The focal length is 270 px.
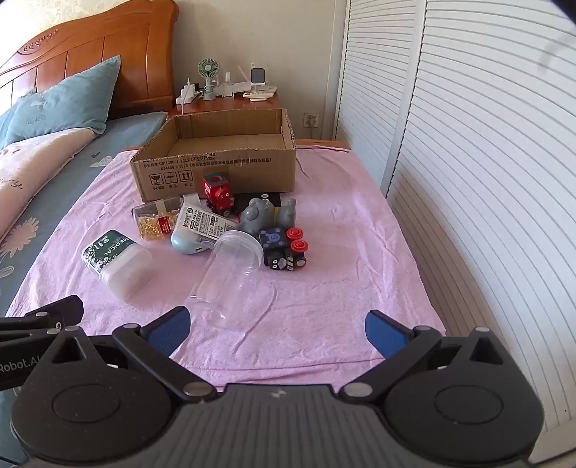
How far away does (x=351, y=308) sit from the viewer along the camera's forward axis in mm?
274

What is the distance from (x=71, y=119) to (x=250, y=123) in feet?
2.91

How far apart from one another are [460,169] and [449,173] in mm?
37

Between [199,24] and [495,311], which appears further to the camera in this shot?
[199,24]

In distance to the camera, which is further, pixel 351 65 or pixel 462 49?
pixel 351 65

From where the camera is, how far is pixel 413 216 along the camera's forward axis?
2.166 feet

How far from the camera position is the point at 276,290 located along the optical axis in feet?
0.95

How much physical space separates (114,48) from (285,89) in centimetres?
93.5

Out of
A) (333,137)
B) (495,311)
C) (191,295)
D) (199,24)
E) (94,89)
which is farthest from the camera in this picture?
(333,137)

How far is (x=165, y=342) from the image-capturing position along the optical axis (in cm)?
9.6

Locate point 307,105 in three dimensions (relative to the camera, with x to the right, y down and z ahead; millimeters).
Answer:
(113, -716, 1397)

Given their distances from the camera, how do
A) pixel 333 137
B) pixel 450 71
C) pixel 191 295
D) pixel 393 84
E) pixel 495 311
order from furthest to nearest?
pixel 333 137 → pixel 393 84 → pixel 450 71 → pixel 495 311 → pixel 191 295

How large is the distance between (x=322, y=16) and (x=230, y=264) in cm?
139.9

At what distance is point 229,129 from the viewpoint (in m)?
0.58

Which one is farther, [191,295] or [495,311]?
[495,311]

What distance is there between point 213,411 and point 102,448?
2.5 cm

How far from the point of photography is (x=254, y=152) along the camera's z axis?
0.37 metres

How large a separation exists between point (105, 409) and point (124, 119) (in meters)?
1.35

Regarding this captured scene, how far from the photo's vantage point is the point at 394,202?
76.3cm

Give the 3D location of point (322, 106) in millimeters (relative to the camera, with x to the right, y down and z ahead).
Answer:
(198, -718, 1405)

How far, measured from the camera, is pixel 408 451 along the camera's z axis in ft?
0.11

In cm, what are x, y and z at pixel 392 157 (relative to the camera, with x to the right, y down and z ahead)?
(31.0, -22.8, 74.6)

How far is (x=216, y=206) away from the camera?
36.3 cm
